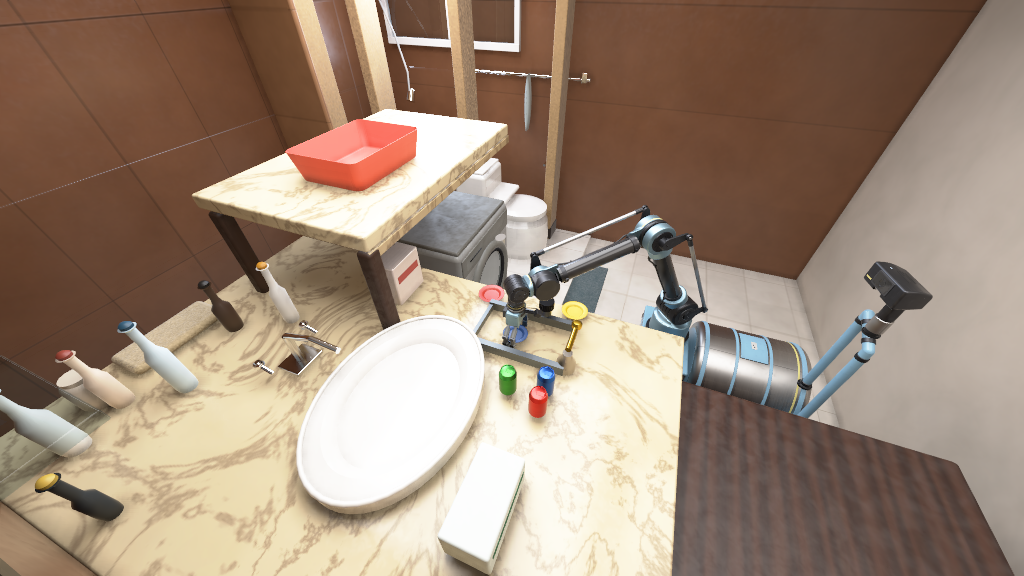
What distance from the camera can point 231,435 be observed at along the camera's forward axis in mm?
1125

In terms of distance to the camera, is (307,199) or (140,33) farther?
(140,33)

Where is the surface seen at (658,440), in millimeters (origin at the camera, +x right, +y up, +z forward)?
(452, -471, 1111)

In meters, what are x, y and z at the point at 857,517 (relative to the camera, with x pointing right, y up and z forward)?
(0.966, -0.642, 1.007)

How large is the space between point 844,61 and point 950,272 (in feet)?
4.51

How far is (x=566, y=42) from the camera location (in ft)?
7.90

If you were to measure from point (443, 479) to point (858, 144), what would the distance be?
315.6 cm

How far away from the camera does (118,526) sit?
94.1cm

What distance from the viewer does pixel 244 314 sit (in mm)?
1519

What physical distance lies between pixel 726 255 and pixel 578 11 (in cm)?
224.3

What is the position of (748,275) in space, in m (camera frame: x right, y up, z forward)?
(2.029, 0.107, 3.088)

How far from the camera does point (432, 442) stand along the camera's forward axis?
41.11 inches

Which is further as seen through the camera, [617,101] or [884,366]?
[617,101]

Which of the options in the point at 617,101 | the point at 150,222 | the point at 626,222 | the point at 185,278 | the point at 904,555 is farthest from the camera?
the point at 626,222

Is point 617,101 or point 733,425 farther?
point 617,101

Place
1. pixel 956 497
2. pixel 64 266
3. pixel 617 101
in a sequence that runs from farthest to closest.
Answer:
pixel 617 101 > pixel 64 266 > pixel 956 497

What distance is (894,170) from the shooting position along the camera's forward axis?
7.130ft

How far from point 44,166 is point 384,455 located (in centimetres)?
213.8

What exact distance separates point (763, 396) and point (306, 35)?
3215mm

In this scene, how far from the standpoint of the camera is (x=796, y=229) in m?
2.80

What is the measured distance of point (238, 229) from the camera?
143.9cm

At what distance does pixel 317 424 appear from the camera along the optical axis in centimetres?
108.7

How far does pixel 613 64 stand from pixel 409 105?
1.87m
